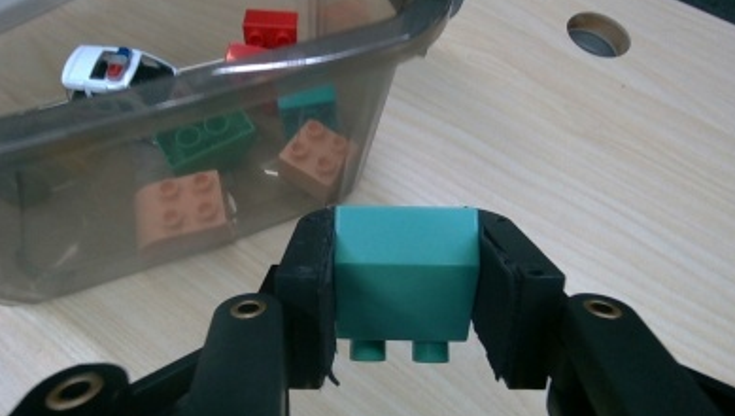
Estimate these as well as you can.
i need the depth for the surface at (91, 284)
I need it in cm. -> 19.9 centimeters
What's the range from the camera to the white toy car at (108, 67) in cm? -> 21.3 centimeters
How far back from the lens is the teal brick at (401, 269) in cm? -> 8.7 centimeters
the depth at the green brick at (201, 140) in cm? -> 13.3 centimeters
